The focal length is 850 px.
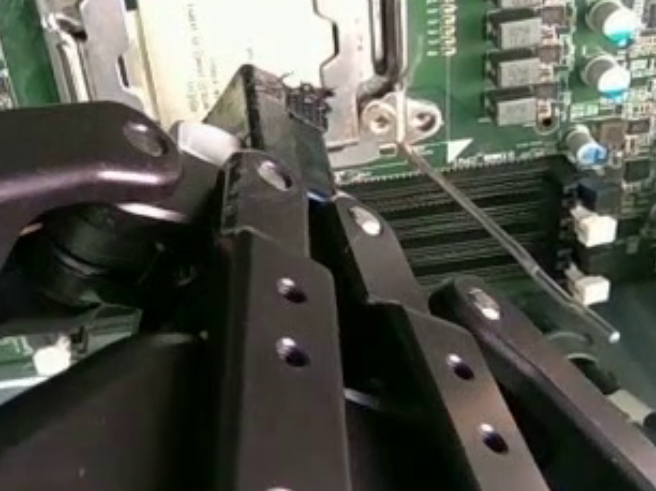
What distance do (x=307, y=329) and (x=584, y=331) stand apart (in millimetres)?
175

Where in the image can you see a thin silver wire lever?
[498, 232]

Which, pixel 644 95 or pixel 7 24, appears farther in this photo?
pixel 644 95

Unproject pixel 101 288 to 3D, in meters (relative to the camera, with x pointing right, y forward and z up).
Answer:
(-0.030, 0.111, -0.006)

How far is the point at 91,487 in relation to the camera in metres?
0.069

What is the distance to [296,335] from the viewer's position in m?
0.090

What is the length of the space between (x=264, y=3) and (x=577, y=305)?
125mm

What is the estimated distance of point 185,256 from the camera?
115mm

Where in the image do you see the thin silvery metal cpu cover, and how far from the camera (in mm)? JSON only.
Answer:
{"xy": [378, 11], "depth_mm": 196}

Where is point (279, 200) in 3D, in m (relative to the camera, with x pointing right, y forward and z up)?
(-0.007, 0.120, 0.006)

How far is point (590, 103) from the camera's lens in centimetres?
22.5

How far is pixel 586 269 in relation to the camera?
0.769ft

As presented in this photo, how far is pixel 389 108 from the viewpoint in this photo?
0.211 metres

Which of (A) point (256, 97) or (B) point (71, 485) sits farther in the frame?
(A) point (256, 97)

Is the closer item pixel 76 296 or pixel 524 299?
pixel 76 296

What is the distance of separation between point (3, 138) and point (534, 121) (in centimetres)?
16.0

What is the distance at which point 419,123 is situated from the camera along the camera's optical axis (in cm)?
22.1

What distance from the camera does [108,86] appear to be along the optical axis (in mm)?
194

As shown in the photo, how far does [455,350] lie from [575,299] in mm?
150
